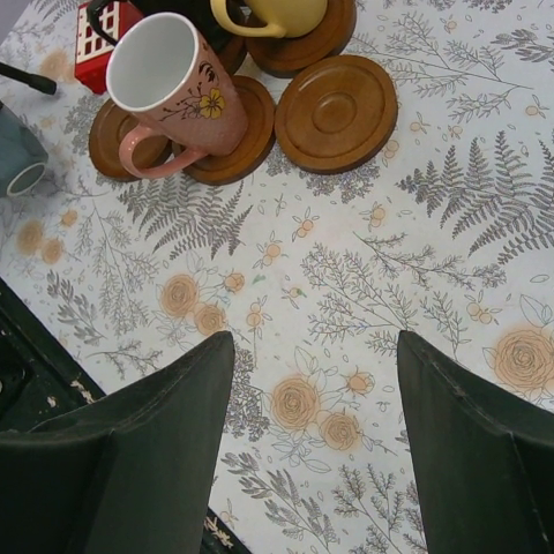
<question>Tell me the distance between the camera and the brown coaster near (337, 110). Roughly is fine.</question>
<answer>39cm</answer>
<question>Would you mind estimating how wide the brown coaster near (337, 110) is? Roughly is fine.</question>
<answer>11cm</answer>
